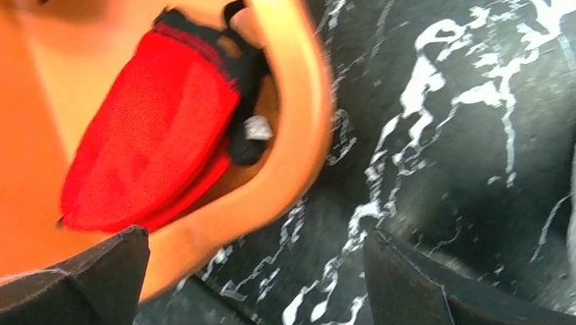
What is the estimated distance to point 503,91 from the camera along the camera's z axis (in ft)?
0.703

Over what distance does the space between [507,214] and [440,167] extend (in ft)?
0.131

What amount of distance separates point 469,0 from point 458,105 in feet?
0.170

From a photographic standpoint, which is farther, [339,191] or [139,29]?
[139,29]

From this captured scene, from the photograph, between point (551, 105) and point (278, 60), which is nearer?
point (278, 60)

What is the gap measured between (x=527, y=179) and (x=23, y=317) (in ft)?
0.708

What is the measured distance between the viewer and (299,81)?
5.71 inches

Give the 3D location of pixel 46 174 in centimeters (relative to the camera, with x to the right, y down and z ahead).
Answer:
(-18.8, 0.9, 32.5)

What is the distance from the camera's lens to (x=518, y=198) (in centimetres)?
21.3

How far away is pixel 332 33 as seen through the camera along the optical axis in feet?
0.824

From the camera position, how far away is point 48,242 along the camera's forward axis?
30.3cm

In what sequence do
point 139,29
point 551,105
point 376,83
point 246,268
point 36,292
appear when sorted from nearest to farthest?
point 36,292 → point 551,105 → point 376,83 → point 246,268 → point 139,29

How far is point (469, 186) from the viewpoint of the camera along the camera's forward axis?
222mm

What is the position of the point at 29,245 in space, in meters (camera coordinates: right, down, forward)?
(-0.183, 0.059, 0.292)

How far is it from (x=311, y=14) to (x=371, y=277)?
0.174m

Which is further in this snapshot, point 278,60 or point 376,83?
point 376,83

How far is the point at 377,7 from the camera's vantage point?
0.239 m

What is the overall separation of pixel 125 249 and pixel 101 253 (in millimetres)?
14

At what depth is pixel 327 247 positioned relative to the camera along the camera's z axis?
25.8cm

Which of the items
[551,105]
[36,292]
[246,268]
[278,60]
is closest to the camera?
[36,292]

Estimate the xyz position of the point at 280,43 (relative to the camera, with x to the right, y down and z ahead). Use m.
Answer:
(-0.003, -0.040, 0.147)

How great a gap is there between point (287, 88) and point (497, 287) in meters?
0.156

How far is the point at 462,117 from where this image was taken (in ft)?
0.731
